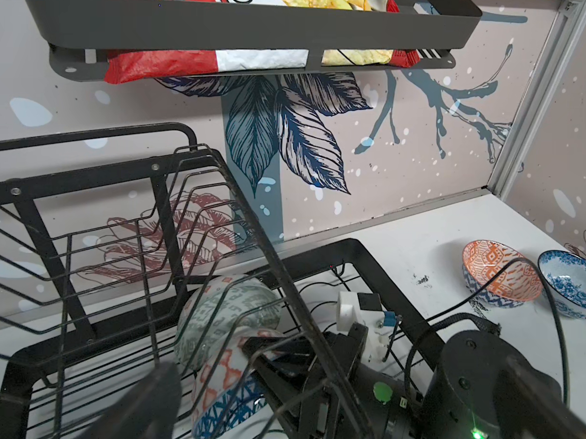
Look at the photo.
What is the range offset of the spot at pixel [116, 156] behind the orange-and-blue bowl near [219, 395]? (in metres) Number only.
Answer:
0.162
What is the range offset of the spot at pixel [96, 385] behind the spot at pixel [262, 384]? (in metres) Number only.
Answer:
0.103
What is the range offset of the spot at pixel [86, 411] behind the spot at pixel [473, 4]? (in metres) Number only.
Answer:
0.050
What is the range offset of the spot at pixel [477, 129] behind the spot at pixel [485, 246]? (in metres) Number only.
Answer:
0.135
